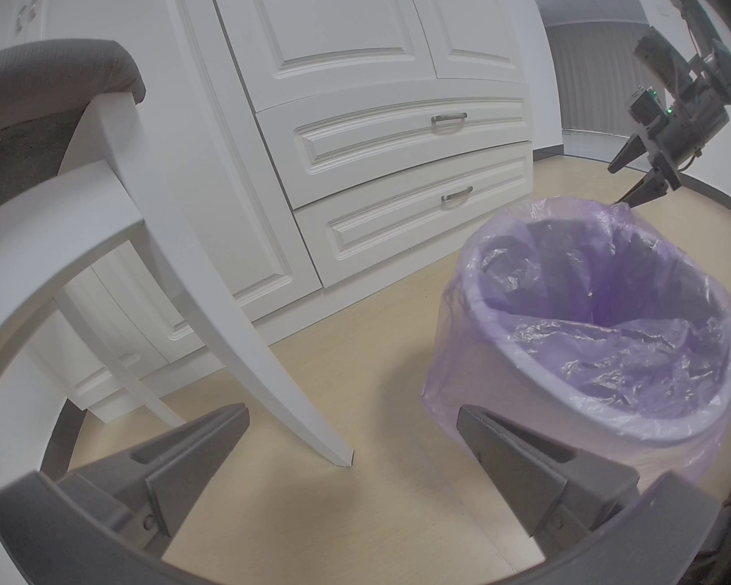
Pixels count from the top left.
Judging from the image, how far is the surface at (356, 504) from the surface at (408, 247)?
roughly 20.2 inches
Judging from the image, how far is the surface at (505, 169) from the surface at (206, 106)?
roughly 29.6 inches
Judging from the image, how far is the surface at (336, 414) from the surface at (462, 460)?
roughly 7.9 inches
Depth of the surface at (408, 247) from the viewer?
The surface at (408, 247) sits about 21.9 inches away.
